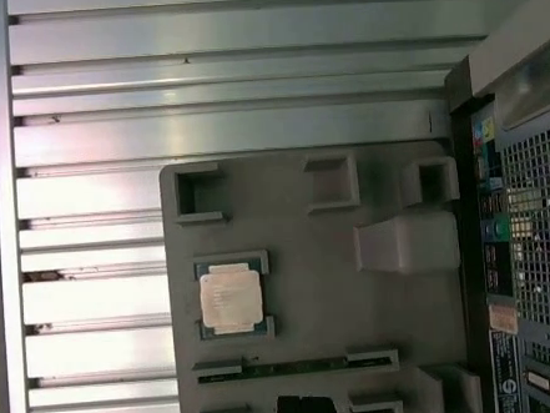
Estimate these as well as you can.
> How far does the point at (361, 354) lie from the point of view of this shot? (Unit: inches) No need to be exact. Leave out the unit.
13
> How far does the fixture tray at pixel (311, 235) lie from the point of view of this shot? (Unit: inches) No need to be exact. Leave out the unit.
15
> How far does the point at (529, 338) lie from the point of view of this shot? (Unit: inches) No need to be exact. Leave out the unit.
12
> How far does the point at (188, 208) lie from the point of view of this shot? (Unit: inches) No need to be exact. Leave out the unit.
14
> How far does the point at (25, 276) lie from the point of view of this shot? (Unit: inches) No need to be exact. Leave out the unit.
15
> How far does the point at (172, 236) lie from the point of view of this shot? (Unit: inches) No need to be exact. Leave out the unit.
14
